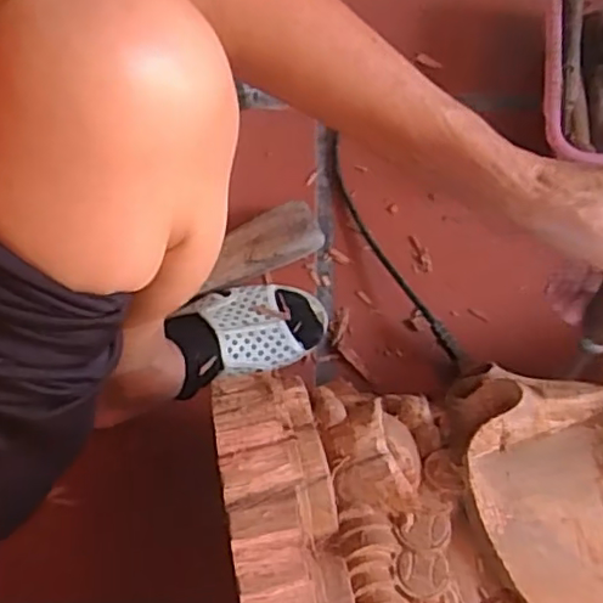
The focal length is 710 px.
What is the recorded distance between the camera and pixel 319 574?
0.416 metres

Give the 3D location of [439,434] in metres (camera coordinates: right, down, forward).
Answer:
(0.094, 0.090, 0.476)

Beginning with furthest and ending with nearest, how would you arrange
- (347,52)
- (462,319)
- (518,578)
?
1. (462,319)
2. (518,578)
3. (347,52)

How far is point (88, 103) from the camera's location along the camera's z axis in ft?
0.781

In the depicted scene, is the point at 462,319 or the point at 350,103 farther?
the point at 462,319

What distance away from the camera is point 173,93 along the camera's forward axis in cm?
25.0

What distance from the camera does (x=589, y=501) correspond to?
17.43 inches

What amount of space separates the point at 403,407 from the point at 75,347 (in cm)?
24.4

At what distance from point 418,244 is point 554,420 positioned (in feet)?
0.908

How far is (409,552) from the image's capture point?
422 mm

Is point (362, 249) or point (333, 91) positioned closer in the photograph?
point (333, 91)

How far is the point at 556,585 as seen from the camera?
42.4cm

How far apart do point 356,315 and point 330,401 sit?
224mm

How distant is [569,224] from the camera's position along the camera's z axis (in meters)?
0.376

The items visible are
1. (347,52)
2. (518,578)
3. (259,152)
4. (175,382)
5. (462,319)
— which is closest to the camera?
(347,52)

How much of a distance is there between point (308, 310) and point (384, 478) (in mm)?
263

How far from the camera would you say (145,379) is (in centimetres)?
56.7

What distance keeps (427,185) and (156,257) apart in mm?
477

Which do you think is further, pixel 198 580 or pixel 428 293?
pixel 428 293

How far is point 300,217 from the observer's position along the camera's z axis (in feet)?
2.268

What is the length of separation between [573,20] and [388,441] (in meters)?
0.480

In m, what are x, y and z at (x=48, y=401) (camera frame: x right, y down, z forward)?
(-0.123, 0.049, 0.342)

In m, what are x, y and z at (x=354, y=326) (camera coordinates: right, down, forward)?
(0.052, 0.024, 0.687)
